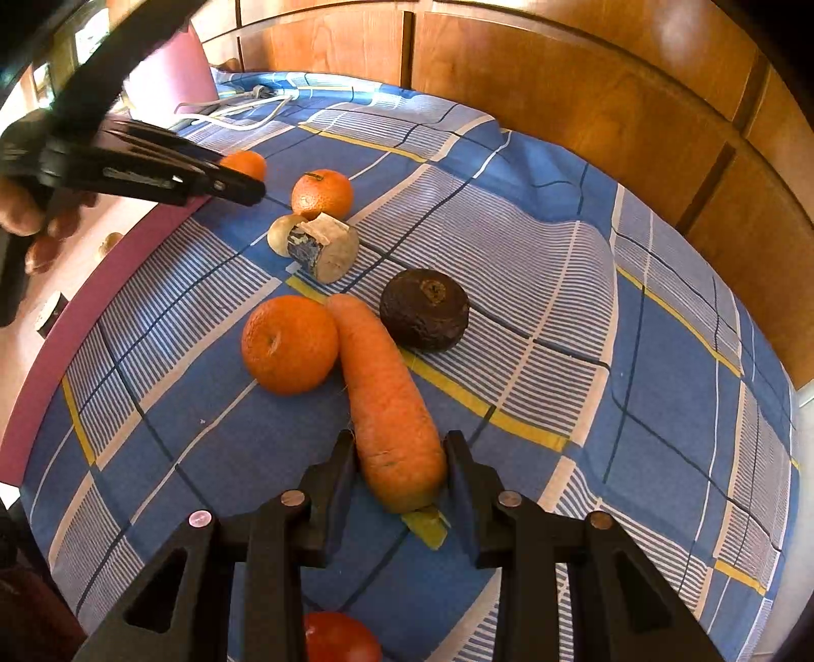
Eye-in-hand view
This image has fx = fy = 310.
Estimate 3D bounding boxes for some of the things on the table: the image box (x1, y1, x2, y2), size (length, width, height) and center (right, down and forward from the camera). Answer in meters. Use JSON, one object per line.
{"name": "cut vegetable piece", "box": [287, 213, 359, 284], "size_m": [0.032, 0.028, 0.026], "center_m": [-0.043, -0.042, 0.157]}

